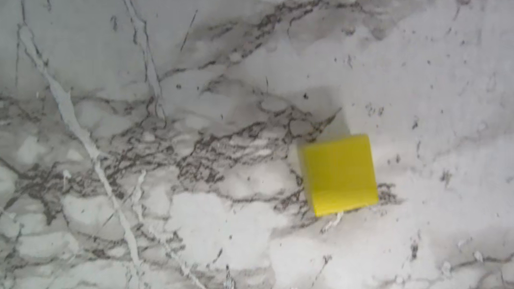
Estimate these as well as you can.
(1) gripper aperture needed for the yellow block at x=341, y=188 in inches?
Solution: 1.2
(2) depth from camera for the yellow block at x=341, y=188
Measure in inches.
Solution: 5.7
